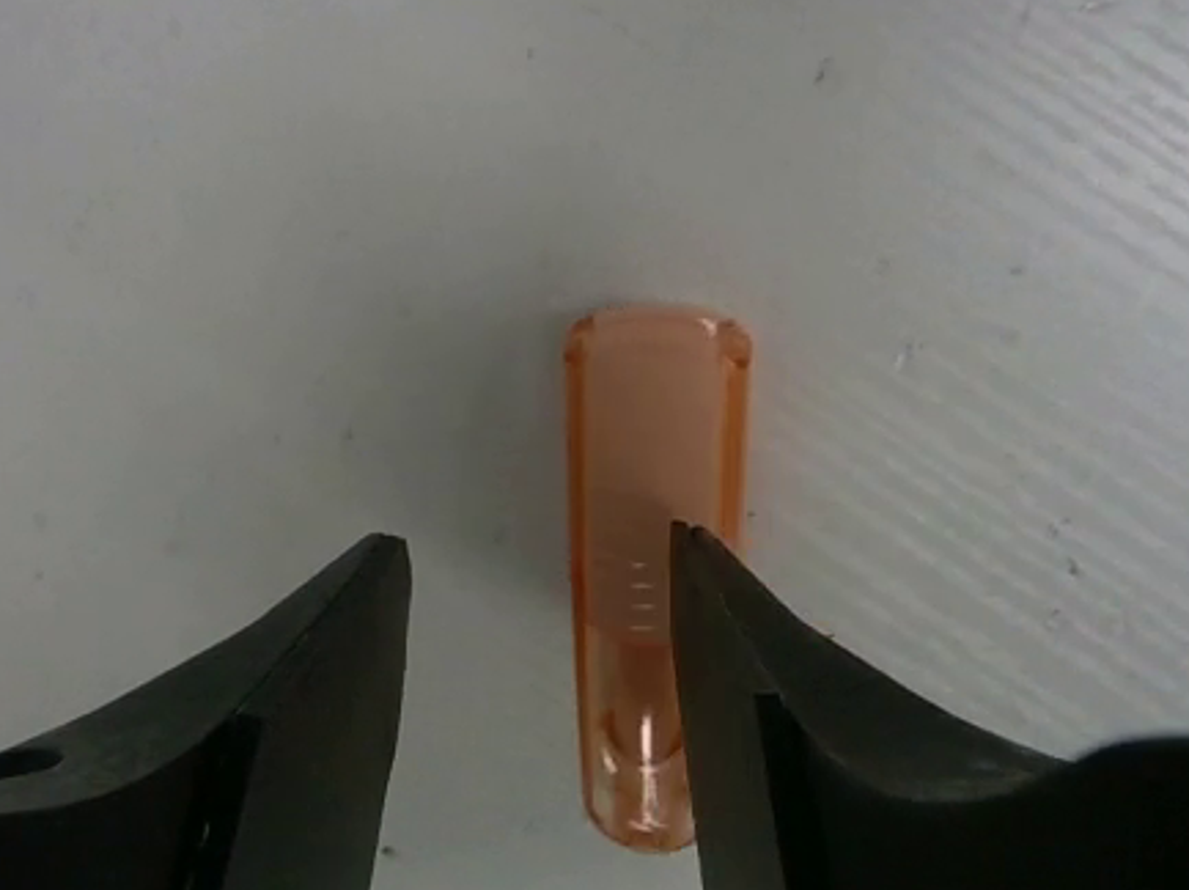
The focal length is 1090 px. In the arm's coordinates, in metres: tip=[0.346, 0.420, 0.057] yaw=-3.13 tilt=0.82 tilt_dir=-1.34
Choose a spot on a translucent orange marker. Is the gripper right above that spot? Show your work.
Translucent orange marker: pixel (654, 372)
Spot straight below the gripper: (565, 534)
Offset right in the image ~ 0.014 m
Offset up in the image ~ 0.025 m
Image right, in the arm's axes = (cos(yaw), sin(yaw)) = (cos(-3.13), sin(-3.13)) = (-1.000, -0.012)
Image up, in the arm's axes = (-sin(yaw), cos(yaw)) = (0.012, -1.000)
Move = offset right * image right + offset up * image up = 0.014 * (-1.000, -0.012) + 0.025 * (0.012, -1.000) = (-0.014, -0.025) m
New position = tip + move = (0.346, 0.420) + (-0.014, -0.025) = (0.332, 0.395) m
Distance to move = sqrt((-0.014)**2 + (-0.025)**2) = 0.029 m
Lined up (within 0.02 m)? 0.029 >= 0.02, so no
